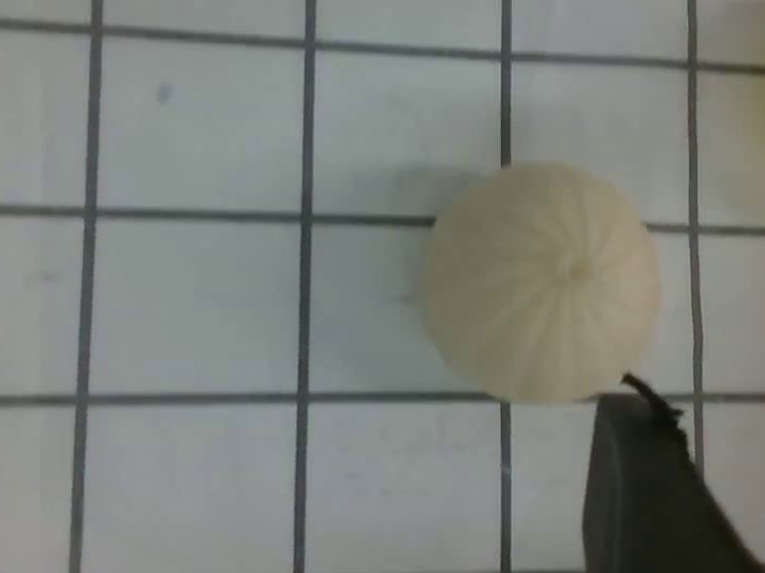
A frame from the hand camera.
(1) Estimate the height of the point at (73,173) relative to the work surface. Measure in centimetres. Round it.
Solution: Its height is 0 cm.
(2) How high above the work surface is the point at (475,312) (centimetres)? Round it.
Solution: Its height is 2 cm.
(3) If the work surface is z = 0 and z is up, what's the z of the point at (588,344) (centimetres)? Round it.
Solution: Its height is 2 cm.
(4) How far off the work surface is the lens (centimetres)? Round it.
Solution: It's 22 cm up.
